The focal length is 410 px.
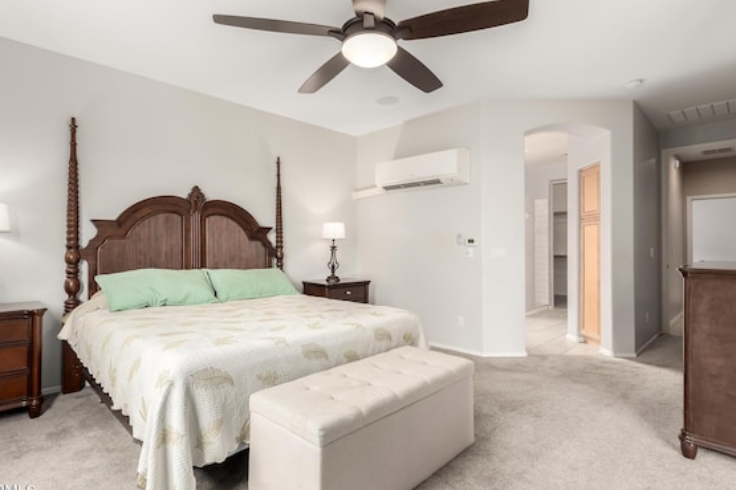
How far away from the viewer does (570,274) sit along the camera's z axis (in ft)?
16.3

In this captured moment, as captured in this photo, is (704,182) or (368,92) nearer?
(368,92)

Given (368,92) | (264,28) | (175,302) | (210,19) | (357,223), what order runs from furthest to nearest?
(357,223)
(368,92)
(175,302)
(210,19)
(264,28)

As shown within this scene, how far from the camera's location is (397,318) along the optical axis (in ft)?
8.98

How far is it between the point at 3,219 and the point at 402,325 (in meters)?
2.73

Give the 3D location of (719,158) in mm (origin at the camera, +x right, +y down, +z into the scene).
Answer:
(4967, -1232, 5796)

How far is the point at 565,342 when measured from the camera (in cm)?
479

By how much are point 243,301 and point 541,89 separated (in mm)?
3356

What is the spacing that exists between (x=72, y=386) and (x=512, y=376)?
3502 millimetres

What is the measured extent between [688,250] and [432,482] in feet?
20.5

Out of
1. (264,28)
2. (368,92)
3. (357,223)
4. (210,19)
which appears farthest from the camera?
(357,223)

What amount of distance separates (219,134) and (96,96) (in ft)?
3.52

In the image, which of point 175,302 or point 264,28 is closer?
point 264,28

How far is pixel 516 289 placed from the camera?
4162 millimetres

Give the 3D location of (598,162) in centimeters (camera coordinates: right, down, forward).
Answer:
(249, -90, 442)

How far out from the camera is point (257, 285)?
3781 mm

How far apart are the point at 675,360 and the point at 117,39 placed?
5611mm

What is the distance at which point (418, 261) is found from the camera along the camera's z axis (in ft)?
15.8

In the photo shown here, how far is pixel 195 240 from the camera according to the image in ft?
12.8

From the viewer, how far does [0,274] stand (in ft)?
9.76

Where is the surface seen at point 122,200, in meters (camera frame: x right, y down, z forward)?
(-2.12, -0.39, 3.52)

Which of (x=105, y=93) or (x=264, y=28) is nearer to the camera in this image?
(x=264, y=28)

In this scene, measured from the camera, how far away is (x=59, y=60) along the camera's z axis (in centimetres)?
318
